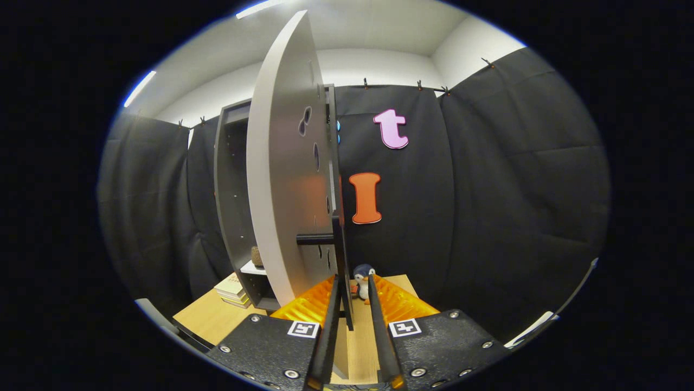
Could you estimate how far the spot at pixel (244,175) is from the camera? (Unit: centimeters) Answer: Around 59.3 centimetres.
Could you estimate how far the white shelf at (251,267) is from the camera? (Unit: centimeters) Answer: Around 49.4 centimetres.
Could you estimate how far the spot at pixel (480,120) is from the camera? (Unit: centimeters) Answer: Around 70.8 centimetres.
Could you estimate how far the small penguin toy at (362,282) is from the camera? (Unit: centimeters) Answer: Around 69.2 centimetres.
